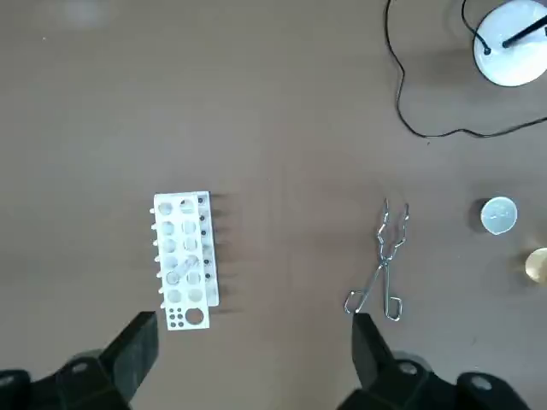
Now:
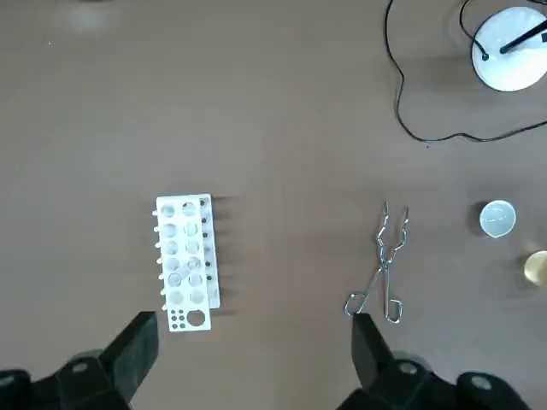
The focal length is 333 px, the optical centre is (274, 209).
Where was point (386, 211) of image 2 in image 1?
[386, 208]
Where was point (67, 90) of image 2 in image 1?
[63, 85]
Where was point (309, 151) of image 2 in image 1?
[309, 147]
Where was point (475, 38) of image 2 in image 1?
[477, 32]
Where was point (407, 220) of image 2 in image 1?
[407, 217]
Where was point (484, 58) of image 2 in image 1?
[486, 52]
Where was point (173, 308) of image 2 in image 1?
[171, 307]
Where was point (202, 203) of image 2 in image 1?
[201, 201]
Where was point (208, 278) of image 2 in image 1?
[207, 275]
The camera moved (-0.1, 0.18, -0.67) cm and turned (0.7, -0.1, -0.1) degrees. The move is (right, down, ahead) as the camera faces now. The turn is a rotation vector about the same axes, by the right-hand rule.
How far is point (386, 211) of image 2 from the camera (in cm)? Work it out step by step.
Same point in image 1: (386, 208)
Lens distortion: small
Corrected for the turn = (386, 208) rotated by (-0.7, 0.1, 0.1) degrees = (387, 212)
Shift in x = 387 - 386 = 1 px, too small to triangulate
Depth by eye ≈ 62.2 cm
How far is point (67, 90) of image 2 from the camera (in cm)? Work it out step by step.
Same point in image 1: (63, 85)
Lens distortion: small
Corrected for the turn = (63, 85) rotated by (-0.7, 0.1, 0.1) degrees = (65, 89)
Shift in x = 65 - 67 = -2 px, too small to triangulate
Depth by eye ≈ 59.9 cm
